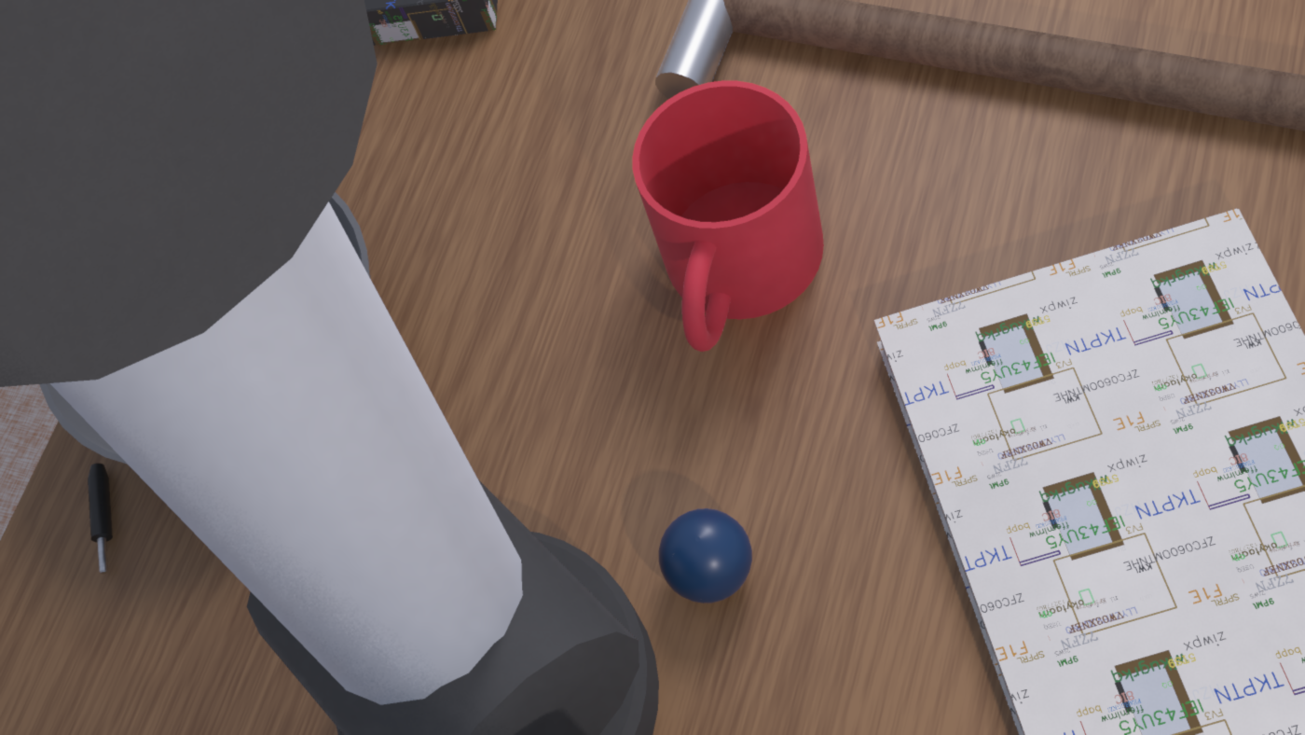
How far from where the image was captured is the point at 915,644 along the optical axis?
2.142ft

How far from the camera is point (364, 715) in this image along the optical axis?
55.1 centimetres

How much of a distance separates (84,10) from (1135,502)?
50.0 centimetres

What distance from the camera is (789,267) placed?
2.331 feet

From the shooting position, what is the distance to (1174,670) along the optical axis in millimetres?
607

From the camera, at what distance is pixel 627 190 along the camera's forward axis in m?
0.781

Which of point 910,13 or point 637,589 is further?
point 910,13

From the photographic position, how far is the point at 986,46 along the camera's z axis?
75.2 centimetres

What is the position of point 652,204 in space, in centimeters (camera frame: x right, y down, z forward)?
(0.0, -7.0, 67.7)

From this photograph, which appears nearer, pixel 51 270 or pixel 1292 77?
pixel 51 270

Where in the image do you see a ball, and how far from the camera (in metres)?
(705, 555), 0.646 metres

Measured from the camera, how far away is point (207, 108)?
0.898 feet

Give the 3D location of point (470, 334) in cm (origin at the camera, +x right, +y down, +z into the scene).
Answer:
(-8.8, -1.6, 76.1)

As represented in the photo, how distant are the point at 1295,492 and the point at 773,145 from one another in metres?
0.272

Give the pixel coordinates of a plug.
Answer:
(100, 512)

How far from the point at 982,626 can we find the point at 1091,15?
0.319 metres

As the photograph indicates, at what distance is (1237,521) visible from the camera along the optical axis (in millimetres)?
628

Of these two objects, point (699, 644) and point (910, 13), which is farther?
point (910, 13)

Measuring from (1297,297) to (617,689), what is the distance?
347 mm
